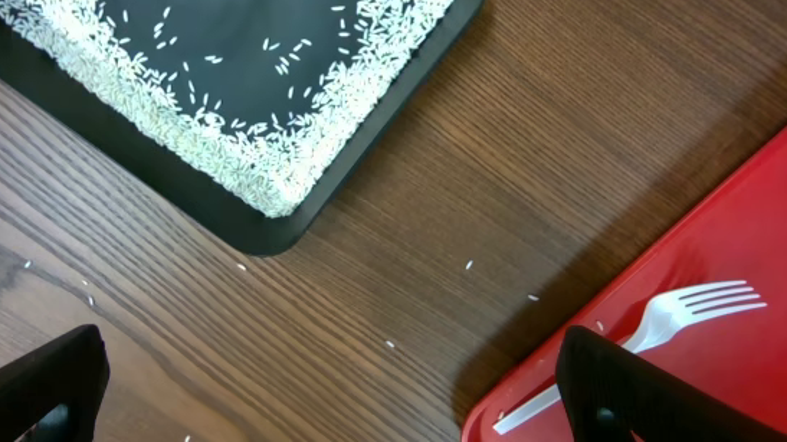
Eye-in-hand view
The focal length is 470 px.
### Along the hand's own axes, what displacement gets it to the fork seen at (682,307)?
Right: 200 millimetres, then down: 109 millimetres, then forward: 138 millimetres

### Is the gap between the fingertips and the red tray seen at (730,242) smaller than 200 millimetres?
Nope

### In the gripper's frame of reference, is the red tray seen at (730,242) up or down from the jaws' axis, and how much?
Down: 70 millimetres

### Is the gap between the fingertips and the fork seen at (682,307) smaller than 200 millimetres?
Nope

